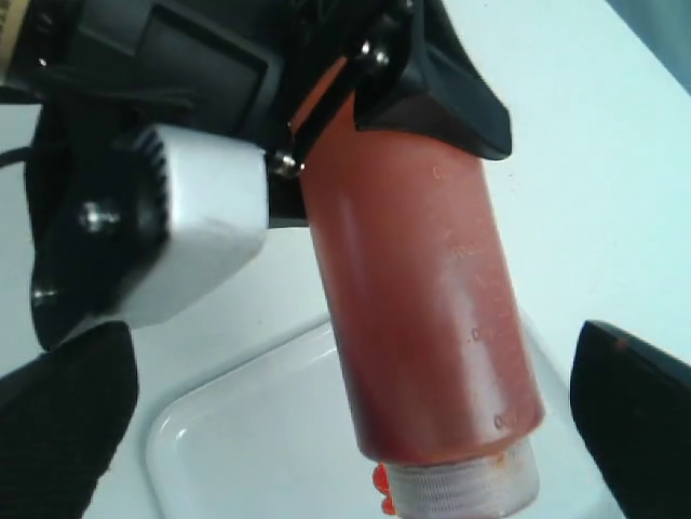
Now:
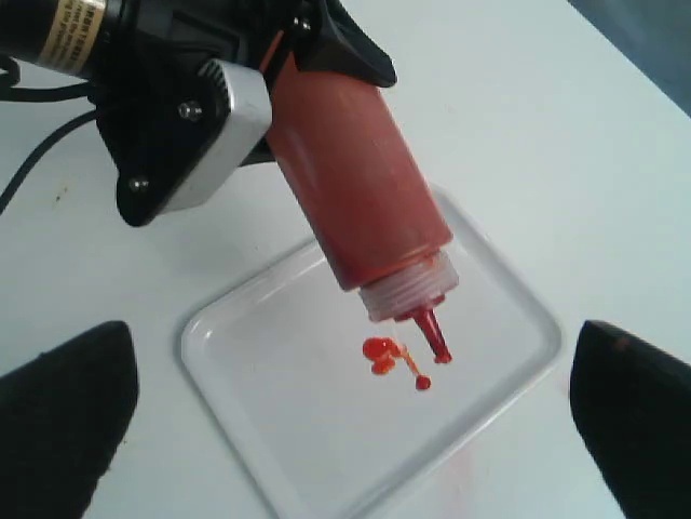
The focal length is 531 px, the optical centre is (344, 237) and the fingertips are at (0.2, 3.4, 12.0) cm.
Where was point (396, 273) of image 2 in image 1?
[446, 465]
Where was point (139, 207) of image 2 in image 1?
[52, 320]
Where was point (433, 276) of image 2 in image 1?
[502, 481]
